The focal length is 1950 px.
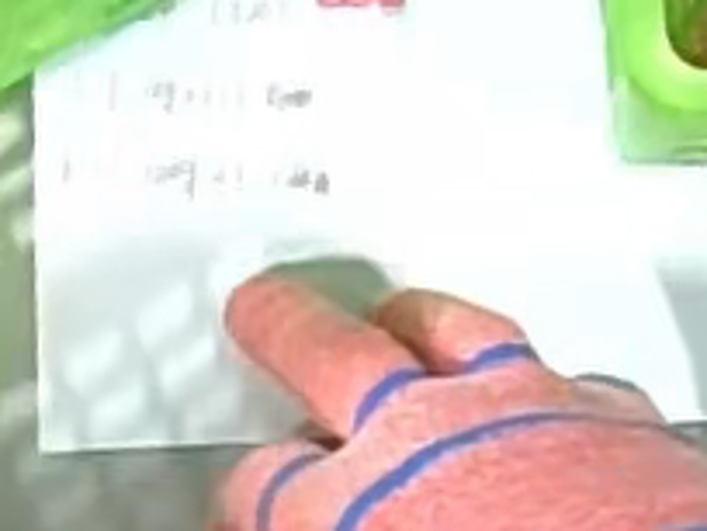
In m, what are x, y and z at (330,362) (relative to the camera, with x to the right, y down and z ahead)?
(-0.004, 0.018, 0.367)

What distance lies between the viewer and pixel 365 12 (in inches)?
16.96

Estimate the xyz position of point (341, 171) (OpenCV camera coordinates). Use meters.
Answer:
(-0.003, -0.020, 0.426)

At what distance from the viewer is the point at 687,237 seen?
424 millimetres

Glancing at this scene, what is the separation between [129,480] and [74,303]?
39 millimetres

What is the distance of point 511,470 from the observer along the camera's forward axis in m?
0.317

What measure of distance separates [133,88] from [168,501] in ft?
0.288

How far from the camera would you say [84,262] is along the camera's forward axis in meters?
0.413

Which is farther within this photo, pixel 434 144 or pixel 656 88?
pixel 434 144

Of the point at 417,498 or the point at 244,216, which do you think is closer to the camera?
the point at 417,498

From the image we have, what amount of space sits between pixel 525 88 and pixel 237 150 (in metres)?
0.066

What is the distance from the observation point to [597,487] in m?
0.312

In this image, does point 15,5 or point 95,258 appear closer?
point 15,5

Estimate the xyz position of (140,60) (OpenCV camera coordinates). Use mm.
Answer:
(-46, -44, 416)

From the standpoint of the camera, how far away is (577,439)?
1.067 feet

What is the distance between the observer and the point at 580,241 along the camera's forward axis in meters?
0.426

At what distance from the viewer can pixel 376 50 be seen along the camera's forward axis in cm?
43.0

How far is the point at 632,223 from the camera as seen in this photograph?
1.397 feet

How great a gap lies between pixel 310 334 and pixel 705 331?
94 millimetres

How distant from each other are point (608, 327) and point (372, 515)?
11.7cm
